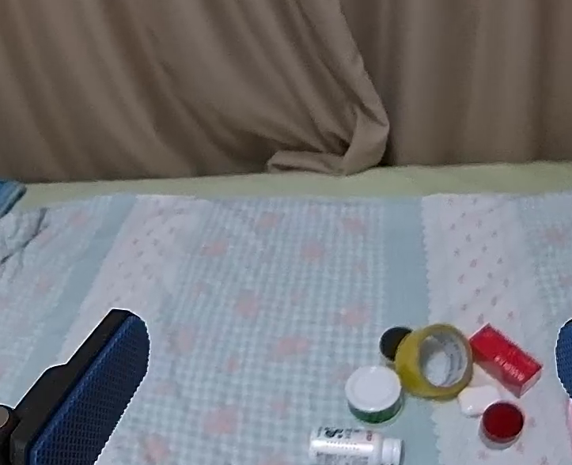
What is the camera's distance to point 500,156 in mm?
982

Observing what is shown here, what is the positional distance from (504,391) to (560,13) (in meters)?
0.720

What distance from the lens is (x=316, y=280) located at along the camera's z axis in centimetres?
78.3

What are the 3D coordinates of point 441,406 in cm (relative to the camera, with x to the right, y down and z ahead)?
(19.3, 22.9, 58.0)

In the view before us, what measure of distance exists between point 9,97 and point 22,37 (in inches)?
6.28

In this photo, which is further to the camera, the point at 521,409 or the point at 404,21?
the point at 404,21

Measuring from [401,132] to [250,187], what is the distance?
0.337 meters

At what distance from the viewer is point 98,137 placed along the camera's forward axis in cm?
109.6

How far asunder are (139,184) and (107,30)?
0.359m

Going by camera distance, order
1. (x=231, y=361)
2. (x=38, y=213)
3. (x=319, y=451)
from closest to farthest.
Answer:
(x=319, y=451) < (x=231, y=361) < (x=38, y=213)

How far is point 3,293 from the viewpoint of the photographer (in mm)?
856

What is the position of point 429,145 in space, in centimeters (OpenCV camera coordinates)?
(30.3, -18.5, 99.6)

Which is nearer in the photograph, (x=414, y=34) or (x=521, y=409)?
(x=521, y=409)

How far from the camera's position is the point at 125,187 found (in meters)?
1.088

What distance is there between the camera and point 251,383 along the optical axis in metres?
0.657

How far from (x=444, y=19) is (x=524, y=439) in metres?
0.729

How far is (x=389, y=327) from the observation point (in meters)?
0.691

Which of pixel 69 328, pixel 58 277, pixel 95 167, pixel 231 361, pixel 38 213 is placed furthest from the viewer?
pixel 95 167

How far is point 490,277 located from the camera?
718 mm

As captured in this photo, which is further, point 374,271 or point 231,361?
point 374,271

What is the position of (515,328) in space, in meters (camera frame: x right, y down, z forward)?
(0.323, 0.145, 0.638)

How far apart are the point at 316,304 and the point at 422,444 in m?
0.279

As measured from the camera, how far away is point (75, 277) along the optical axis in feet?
2.856
